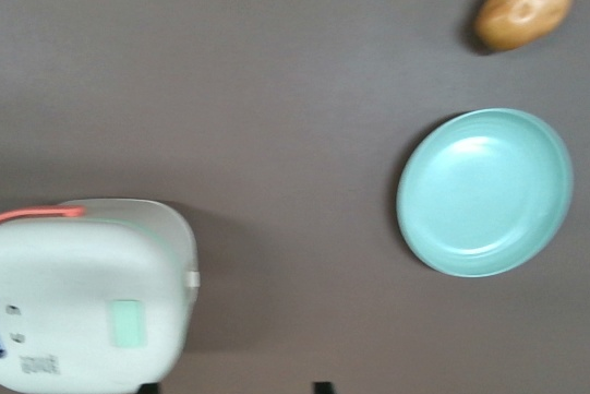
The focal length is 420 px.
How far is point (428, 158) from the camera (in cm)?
48.4
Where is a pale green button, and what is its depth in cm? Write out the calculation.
Position in the image: (127, 312)
Opposite edges: (112, 324), (143, 322)
Apparent size = √((143 − 112)² + (324 − 322)²) = 31 px
True size ≈ 2.6 cm
Depth = focal length × true size / apparent size = 420 × 2.6 / 31 = 35.2 cm
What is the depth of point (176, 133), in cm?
48.7
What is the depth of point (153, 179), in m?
0.500
